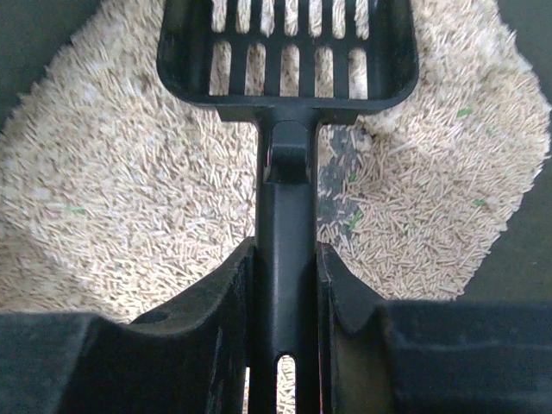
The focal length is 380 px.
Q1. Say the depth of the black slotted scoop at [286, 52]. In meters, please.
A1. 0.174 meters

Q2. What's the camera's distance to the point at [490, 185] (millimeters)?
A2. 194 millimeters

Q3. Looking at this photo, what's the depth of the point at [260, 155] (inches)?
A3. 5.5 inches

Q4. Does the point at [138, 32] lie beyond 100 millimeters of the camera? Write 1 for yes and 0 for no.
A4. 1

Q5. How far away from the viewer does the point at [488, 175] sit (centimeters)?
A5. 19.3 centimeters

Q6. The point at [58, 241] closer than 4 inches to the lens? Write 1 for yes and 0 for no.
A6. 0

